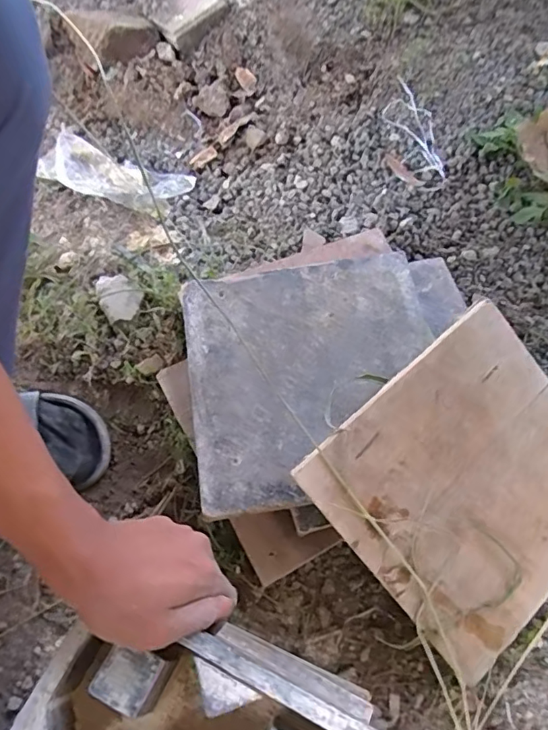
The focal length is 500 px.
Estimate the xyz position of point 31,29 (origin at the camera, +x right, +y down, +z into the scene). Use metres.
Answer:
(-0.139, -0.194, 0.300)

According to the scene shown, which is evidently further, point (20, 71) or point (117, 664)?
point (117, 664)

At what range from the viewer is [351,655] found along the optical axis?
18.20 inches

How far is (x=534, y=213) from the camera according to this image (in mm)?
617

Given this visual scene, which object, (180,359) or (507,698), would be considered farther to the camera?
(180,359)

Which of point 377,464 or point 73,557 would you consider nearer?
point 73,557

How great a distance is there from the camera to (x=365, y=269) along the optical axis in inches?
21.53

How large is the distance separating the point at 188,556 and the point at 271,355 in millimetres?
214

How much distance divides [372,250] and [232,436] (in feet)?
0.917

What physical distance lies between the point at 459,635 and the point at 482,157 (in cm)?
56.5

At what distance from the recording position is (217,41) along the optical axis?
791 mm

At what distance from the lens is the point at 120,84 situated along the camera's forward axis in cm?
78.0

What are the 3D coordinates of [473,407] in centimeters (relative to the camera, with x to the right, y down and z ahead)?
(17.8, 3.8, 44.0)

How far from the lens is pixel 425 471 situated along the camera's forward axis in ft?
1.409

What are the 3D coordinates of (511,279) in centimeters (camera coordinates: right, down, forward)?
(29.5, -10.7, 61.0)

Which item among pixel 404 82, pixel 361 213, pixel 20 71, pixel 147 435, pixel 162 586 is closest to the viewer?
pixel 20 71

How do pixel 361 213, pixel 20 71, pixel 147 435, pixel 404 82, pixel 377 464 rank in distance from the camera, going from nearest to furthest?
1. pixel 20 71
2. pixel 377 464
3. pixel 147 435
4. pixel 361 213
5. pixel 404 82

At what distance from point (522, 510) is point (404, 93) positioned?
1.903 ft

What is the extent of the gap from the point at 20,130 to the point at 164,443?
1.085ft

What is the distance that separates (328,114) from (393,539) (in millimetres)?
596

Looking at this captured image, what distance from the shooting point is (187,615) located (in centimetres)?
34.8

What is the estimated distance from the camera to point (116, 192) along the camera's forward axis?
0.698 meters

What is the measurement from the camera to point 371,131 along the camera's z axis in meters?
0.697
